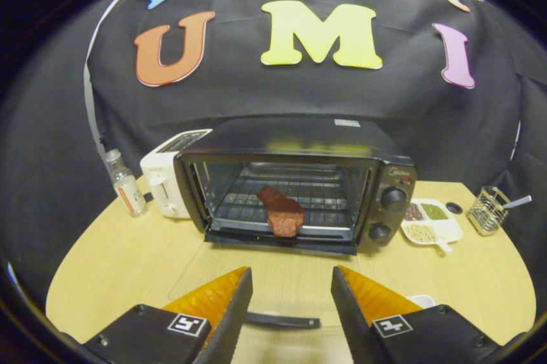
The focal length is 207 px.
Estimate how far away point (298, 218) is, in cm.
31.8
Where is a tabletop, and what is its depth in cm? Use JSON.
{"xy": [135, 269], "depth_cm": 26.2}
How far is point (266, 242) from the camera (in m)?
0.324
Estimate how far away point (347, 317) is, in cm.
9.0
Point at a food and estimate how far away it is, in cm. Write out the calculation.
Location: (282, 212)
Edge pixels: (266, 216), (299, 203)
Apparent span = √((299 - 266)² + (216 - 203)²) = 35 px
True span ≈ 5.9 cm
Distance from the camera = focal length × true span / apparent span = 207 × 5.9 / 35 = 34.9 cm
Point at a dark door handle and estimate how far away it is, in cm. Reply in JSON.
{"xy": [283, 321], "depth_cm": 19.6}
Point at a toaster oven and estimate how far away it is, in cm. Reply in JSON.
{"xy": [300, 184], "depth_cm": 44.8}
